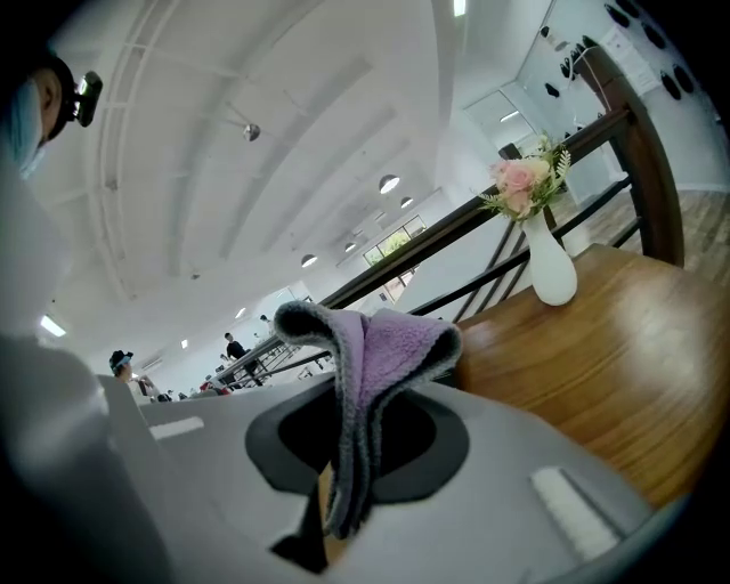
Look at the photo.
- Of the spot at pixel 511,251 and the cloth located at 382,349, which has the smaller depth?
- the cloth located at 382,349
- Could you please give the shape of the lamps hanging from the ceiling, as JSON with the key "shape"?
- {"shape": "dome"}
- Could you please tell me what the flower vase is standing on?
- On a wooden table
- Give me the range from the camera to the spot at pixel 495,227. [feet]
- approximately 5.4 feet
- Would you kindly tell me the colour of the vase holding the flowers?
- The vase is white.
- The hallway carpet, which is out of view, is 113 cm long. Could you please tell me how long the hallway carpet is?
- 113 cm
